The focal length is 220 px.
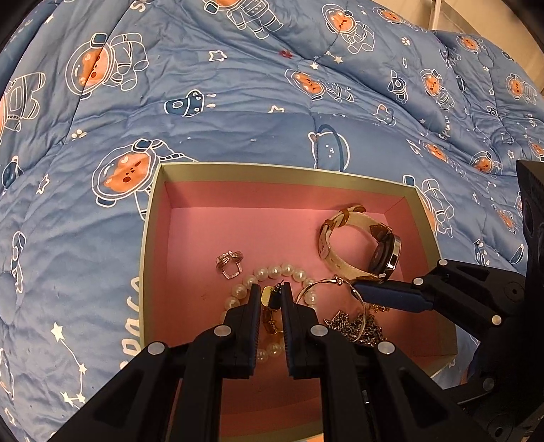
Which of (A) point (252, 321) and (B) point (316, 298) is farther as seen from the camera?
(B) point (316, 298)

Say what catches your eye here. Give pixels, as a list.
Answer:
- pearl bracelet [273, 272]

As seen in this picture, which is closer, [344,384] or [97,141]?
[344,384]

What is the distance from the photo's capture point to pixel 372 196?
0.540ft

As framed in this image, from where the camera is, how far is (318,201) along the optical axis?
164mm

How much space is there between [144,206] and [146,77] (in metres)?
0.171

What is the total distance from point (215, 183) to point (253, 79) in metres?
0.194

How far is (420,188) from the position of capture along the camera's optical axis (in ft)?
0.701

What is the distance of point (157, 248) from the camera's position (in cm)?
10.6

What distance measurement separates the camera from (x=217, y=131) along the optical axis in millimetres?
193

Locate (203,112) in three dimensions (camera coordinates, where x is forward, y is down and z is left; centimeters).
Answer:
(20.6, -11.8, 7.3)

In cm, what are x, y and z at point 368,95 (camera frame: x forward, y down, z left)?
(30.9, -22.3, -16.7)

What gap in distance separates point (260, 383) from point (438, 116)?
0.516 metres

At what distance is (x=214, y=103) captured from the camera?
21.8cm

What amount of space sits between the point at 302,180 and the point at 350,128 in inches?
4.68

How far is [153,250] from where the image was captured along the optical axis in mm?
98

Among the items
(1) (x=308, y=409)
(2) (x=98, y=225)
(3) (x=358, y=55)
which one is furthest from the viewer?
(3) (x=358, y=55)

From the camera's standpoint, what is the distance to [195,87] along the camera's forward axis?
215 mm
